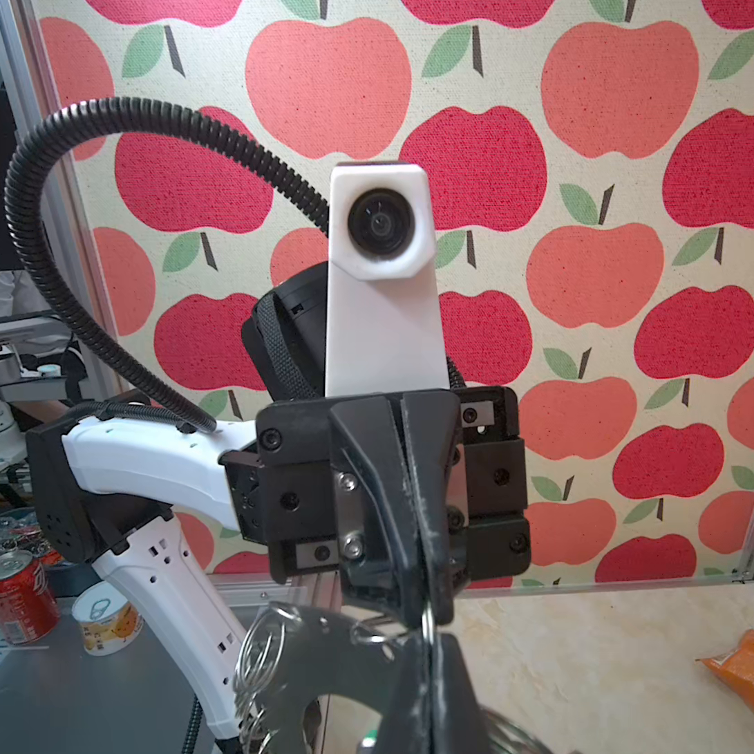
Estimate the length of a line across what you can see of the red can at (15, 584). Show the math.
True size ~ 12.5 cm
Edge pixels: (2, 554), (38, 638)
Size in pixels = sqrt((38 - 2)**2 + (638 - 554)**2) = 91 px
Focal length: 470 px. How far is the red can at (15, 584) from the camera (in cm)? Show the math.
Distance from the camera = focal length * true size / size in pixels = 470 * 12.5 / 91 = 64.6 cm
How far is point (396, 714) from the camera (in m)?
0.07
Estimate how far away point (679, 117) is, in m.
0.57
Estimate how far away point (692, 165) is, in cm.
59.0
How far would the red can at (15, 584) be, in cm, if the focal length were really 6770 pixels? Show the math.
Distance from the camera = focal length * true size / size in pixels = 6770 * 12.5 / 91 = 929.9 cm
